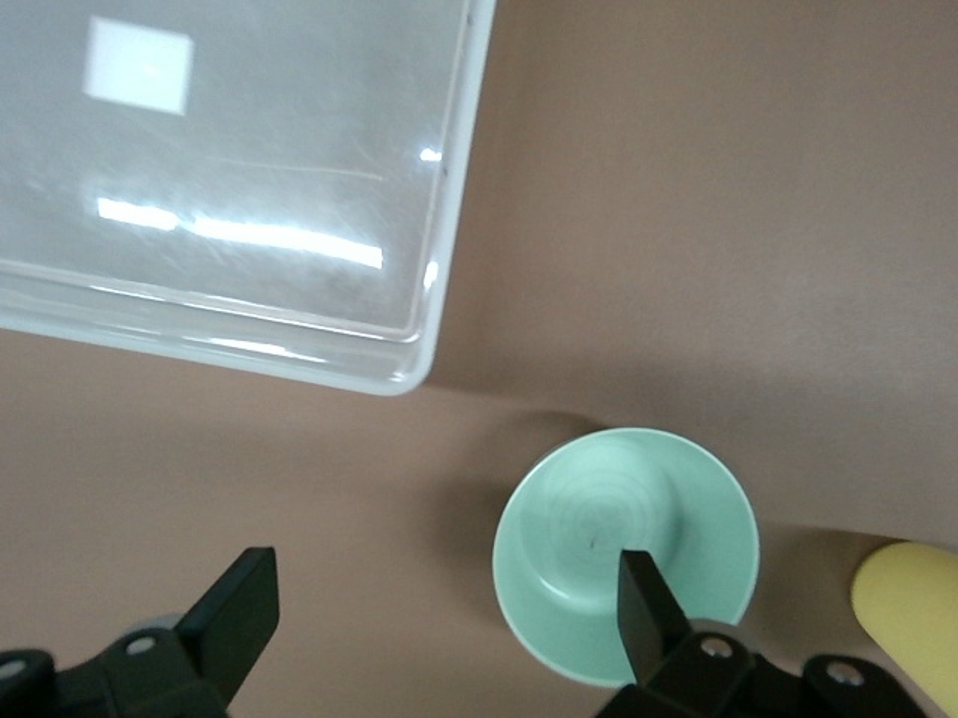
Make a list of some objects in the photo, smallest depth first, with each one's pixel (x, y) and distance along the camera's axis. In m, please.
yellow cylindrical object: [904, 596]; 0.276 m
clear plastic container: [277, 186]; 0.278 m
mint green bowl: [562, 534]; 0.300 m

